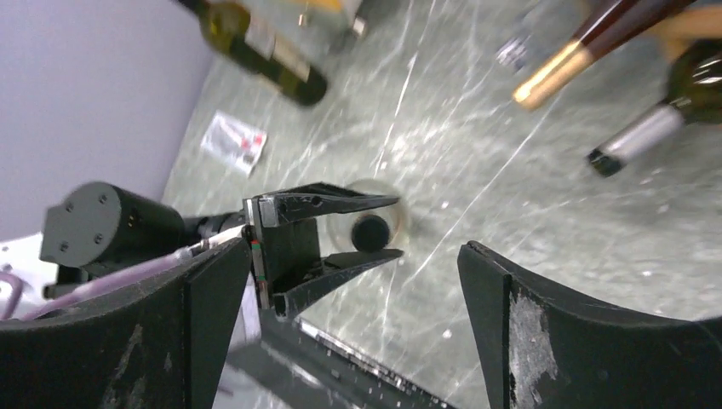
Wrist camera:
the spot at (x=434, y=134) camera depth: 20.1 in
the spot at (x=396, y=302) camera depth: 19.1 in
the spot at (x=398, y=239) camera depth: 19.9 in
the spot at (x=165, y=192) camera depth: 31.4 in
